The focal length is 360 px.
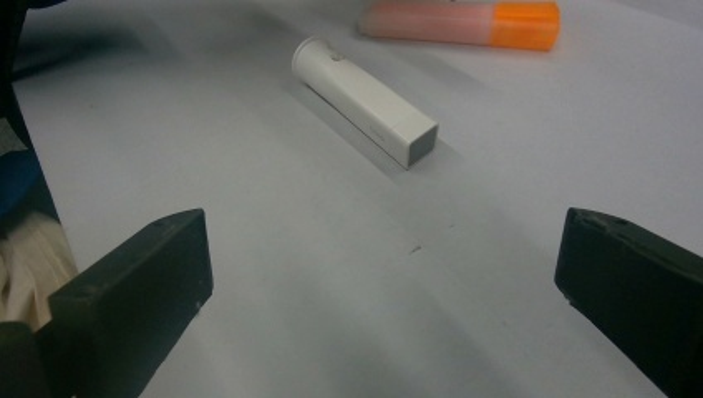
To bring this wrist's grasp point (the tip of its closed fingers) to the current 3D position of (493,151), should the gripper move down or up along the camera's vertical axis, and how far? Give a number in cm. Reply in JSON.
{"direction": "up", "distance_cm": 2.9}

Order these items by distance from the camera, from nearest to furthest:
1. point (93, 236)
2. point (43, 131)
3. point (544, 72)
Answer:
point (93, 236) → point (544, 72) → point (43, 131)

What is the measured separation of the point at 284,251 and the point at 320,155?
0.054 metres

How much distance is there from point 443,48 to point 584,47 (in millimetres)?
79

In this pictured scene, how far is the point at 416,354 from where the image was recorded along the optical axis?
0.418 feet

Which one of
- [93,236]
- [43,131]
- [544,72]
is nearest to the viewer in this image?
[93,236]

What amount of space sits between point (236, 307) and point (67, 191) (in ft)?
0.406

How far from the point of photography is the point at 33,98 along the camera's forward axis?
24.0 cm

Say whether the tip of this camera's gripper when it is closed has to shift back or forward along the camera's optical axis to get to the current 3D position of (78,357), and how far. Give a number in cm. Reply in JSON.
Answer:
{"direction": "back", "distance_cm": 5.7}

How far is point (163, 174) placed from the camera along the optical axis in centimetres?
18.8

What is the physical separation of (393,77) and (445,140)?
56 millimetres

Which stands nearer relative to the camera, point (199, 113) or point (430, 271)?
point (430, 271)

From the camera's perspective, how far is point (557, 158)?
0.166 meters

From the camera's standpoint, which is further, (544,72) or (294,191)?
(544,72)

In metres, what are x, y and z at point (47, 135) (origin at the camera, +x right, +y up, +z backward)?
(-0.185, 0.038, -0.218)

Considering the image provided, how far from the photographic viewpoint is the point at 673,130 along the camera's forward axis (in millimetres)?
167

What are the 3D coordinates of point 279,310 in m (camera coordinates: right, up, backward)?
(-0.028, -0.044, -0.142)

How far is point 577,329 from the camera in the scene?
0.126 m

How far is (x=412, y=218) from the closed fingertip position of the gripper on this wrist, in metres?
0.049

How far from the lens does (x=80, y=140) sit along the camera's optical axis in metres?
0.212

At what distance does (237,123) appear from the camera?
8.01 inches

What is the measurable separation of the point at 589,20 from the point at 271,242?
228 millimetres

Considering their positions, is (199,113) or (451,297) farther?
(199,113)

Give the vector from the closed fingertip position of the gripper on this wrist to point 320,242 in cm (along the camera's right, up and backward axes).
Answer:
(-2.2, -1.3, -4.4)

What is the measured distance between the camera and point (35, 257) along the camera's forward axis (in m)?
0.232

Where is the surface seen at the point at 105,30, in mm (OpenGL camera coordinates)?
(-192, 131, -279)
